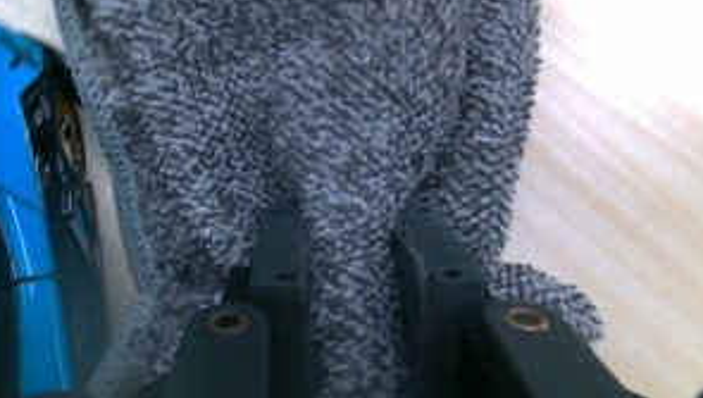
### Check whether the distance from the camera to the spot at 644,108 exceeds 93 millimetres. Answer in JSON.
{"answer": true}

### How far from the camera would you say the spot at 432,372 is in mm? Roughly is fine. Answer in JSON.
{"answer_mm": 74}

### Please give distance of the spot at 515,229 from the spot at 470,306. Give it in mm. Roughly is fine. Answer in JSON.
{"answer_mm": 65}

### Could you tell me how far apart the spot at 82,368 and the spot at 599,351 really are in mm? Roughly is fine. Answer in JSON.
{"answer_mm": 115}

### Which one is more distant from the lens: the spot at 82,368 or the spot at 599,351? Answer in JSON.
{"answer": "spot at 599,351"}

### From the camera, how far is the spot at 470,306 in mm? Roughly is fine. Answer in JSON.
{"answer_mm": 72}

